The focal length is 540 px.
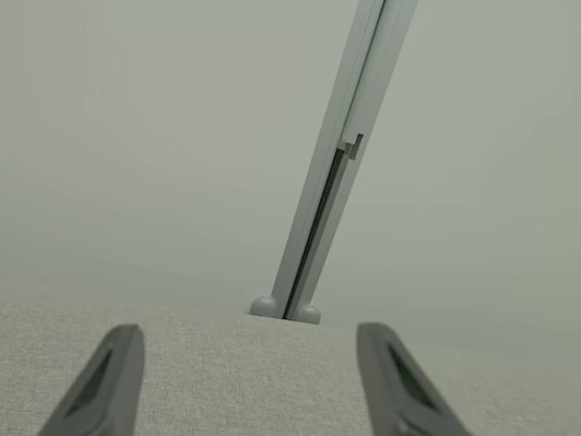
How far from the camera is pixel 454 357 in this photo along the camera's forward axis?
48.9 centimetres

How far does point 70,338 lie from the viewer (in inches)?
13.49

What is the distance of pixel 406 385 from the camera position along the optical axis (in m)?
0.088

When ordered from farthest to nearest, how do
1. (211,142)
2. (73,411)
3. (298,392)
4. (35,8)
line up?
(211,142) > (35,8) > (298,392) > (73,411)

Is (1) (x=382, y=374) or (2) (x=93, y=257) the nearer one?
(1) (x=382, y=374)

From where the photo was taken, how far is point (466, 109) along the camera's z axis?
2.513 feet

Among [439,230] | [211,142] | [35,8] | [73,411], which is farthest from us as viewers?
[439,230]

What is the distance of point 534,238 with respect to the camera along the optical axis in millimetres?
852

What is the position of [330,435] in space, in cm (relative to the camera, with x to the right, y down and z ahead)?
(2.4, 13.1, 31.0)

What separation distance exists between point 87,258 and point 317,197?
328 mm

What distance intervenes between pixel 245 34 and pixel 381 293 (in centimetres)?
42.0

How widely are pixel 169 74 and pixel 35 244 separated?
0.932 feet

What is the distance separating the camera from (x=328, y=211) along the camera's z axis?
784 mm

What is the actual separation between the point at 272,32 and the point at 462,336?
0.558 meters

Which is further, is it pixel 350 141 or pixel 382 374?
pixel 350 141

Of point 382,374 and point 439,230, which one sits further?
point 439,230

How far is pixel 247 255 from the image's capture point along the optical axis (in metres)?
0.773

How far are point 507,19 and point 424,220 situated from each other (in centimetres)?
27.6

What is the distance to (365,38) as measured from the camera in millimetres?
713

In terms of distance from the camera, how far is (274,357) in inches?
15.43

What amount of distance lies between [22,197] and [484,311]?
714 millimetres

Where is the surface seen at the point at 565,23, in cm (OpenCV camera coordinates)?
(35.6, -25.0, 75.4)

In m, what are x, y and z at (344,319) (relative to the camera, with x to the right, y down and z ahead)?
(0.086, 0.162, 0.843)
